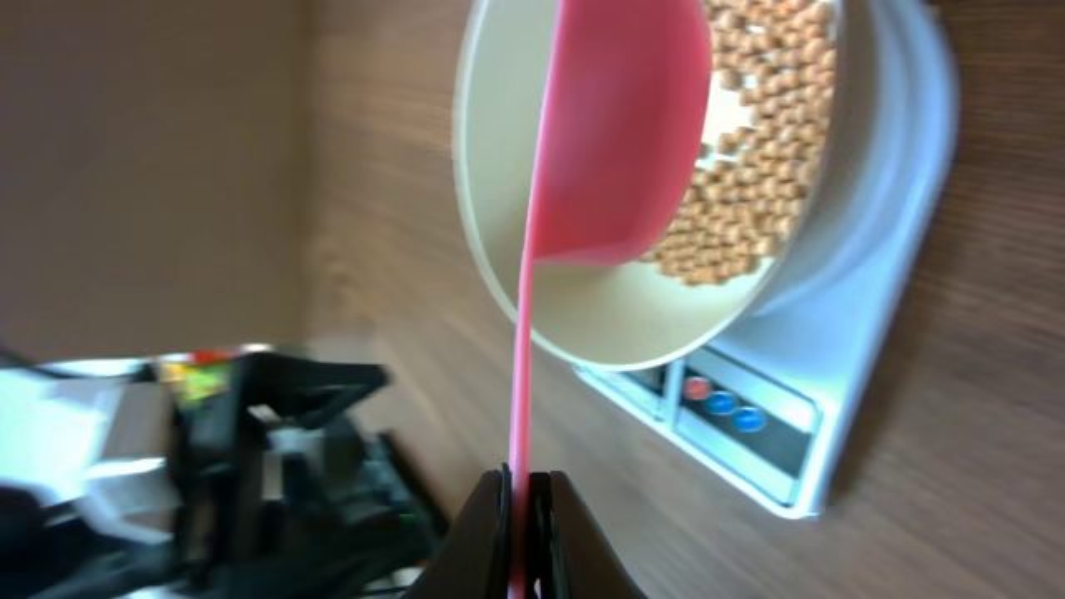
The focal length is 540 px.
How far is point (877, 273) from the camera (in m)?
0.18
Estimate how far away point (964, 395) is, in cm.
18.4
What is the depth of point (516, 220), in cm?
25.2
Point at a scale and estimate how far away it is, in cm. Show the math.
Position in the image: (752, 401)
Edges: (689, 453), (956, 84)
Size in pixels = √((956 - 689)² + (453 - 84)²) = 455 px
Physical size ≈ 18.2 cm
Distance from the camera = focal length × physical size / size in pixels = 540 × 18.2 / 455 = 21.6 cm
